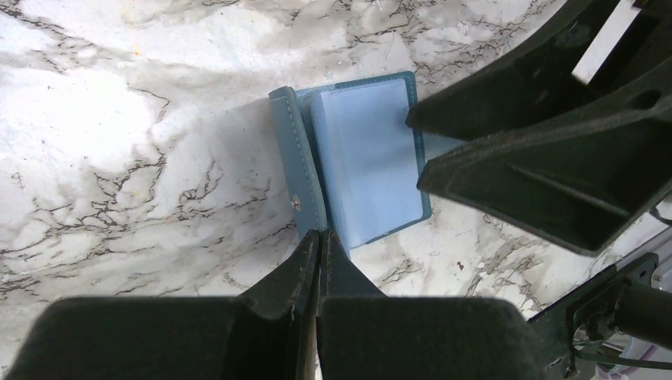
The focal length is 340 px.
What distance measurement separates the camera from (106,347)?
0.031 meters

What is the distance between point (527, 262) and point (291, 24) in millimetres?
295

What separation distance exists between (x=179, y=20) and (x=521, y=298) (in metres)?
0.355

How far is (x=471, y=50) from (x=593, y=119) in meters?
0.157

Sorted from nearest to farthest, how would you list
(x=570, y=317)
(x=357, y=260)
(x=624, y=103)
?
(x=624, y=103) → (x=357, y=260) → (x=570, y=317)

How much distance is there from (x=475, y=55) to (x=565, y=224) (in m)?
0.160

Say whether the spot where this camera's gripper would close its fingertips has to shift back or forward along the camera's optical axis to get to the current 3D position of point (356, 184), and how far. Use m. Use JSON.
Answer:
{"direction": "forward", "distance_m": 0.047}

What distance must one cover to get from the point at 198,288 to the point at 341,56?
0.511 feet

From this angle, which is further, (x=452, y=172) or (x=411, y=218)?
(x=411, y=218)

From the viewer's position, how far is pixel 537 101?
18.9 centimetres

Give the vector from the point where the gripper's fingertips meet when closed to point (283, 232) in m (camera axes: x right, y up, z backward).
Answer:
(-0.026, -0.004, -0.054)

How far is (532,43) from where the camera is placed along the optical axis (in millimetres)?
178

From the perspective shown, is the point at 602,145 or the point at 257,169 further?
the point at 257,169

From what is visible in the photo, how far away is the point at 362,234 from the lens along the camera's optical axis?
197 mm

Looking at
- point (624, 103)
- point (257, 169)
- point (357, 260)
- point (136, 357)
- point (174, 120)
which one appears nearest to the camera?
point (136, 357)

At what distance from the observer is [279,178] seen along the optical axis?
198 millimetres

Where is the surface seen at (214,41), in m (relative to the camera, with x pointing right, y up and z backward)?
(-0.063, 0.077, -0.172)

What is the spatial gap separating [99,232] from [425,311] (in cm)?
17.5

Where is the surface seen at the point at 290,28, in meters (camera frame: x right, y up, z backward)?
(-0.027, 0.092, -0.189)

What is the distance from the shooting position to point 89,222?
157 mm

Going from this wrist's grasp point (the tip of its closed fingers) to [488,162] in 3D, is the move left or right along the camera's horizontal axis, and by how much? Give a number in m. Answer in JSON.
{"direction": "right", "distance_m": 0.069}

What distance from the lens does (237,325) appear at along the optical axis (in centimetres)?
3.4

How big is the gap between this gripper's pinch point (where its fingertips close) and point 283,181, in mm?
61

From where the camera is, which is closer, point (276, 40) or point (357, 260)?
point (276, 40)

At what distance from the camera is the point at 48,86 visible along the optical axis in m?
0.144

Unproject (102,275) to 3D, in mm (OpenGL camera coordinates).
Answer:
(-113, -39, -162)

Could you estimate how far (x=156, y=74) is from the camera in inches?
6.37
